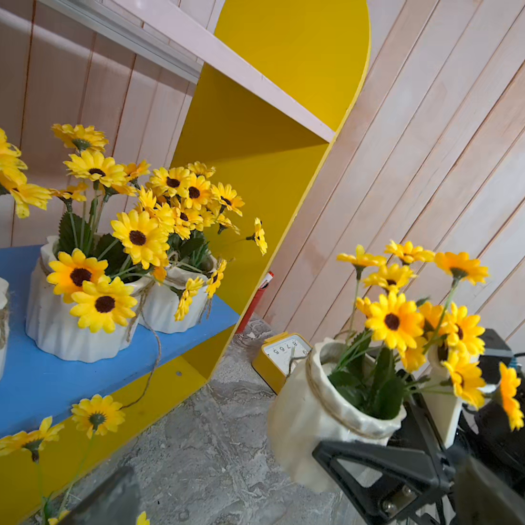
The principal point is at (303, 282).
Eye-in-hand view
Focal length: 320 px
Please provide the x, y, z coordinates, in centimetres, of the twine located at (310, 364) in a frame centered at the closed fingertips of the gripper and aligned with the camera (x forward, y right, z down). (14.9, 1.0, 0.1)
